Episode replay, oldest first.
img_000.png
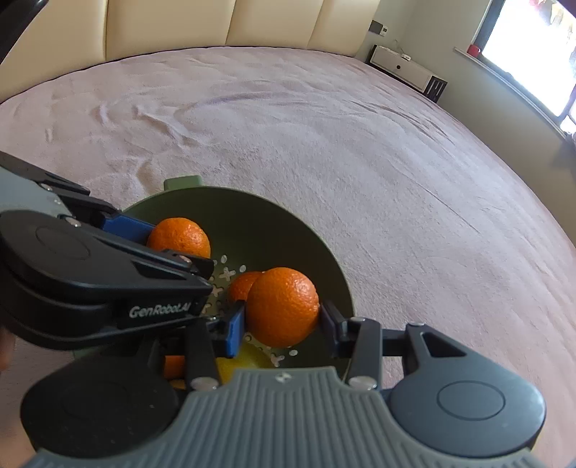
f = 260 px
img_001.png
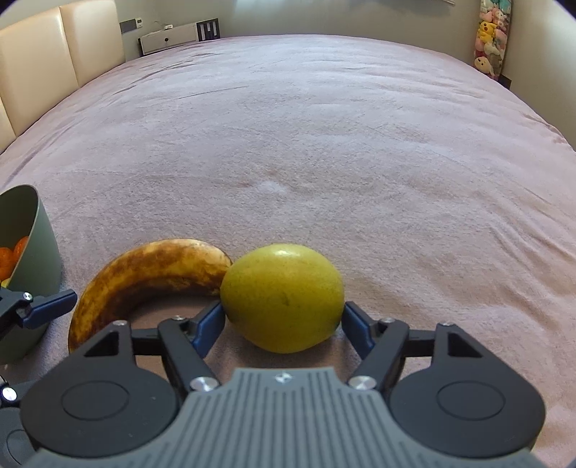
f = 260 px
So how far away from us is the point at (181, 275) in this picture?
16.2cm
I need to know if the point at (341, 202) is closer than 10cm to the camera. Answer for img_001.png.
nope
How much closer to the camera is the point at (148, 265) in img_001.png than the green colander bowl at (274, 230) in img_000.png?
6.4cm
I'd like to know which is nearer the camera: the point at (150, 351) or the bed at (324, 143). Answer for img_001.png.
the point at (150, 351)
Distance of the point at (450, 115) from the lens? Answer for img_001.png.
36.1cm
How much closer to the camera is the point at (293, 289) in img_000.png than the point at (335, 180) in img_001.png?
11.8cm
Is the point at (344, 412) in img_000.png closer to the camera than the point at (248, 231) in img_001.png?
yep
